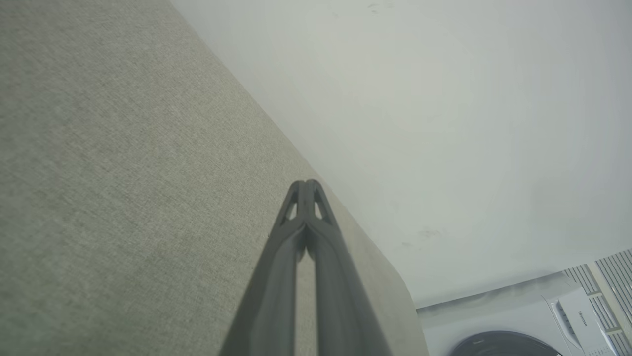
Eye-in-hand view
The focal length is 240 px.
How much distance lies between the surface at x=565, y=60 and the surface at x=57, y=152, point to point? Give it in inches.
33.4
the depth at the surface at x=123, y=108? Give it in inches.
7.2
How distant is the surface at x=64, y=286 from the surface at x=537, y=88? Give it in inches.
32.7
